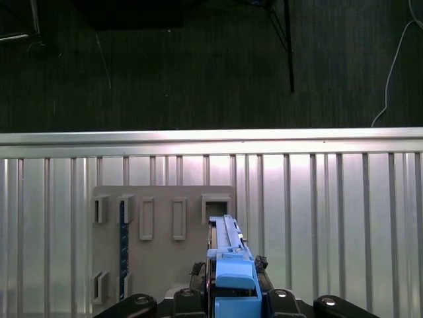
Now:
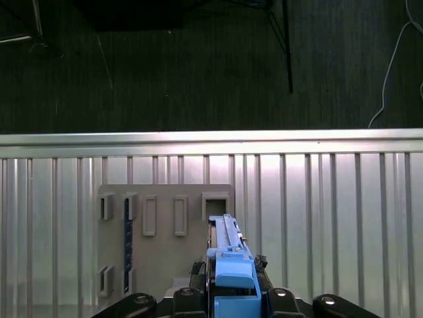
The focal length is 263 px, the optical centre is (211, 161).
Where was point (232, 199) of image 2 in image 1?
[233, 201]
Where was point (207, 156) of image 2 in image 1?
[207, 156]
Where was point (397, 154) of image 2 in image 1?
[407, 154]
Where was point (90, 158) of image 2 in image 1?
[84, 158]
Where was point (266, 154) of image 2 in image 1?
[269, 154]
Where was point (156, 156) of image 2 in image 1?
[154, 156]
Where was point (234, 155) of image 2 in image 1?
[235, 155]
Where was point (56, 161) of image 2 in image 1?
[49, 162]
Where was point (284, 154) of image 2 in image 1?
[288, 154]
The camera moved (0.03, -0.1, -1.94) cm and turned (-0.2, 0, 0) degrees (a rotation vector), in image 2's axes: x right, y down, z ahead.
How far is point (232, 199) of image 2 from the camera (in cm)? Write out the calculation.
Same point in image 1: (233, 201)
Lens distortion: small
Corrected for the turn = (233, 201) rotated by (0.2, 0, 0) degrees = (233, 200)
Shift in x = 233 - 232 = 1 px, too small to triangulate
Depth by eye ≈ 39.5 cm
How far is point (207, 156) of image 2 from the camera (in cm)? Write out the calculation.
Same point in image 1: (207, 156)
Lens distortion: small
Corrected for the turn = (207, 156) rotated by (0.2, 0, 0) degrees = (207, 155)
Shift in y = 155 - 156 = -1 px, too small to triangulate
Depth by eye ≈ 40.4 cm
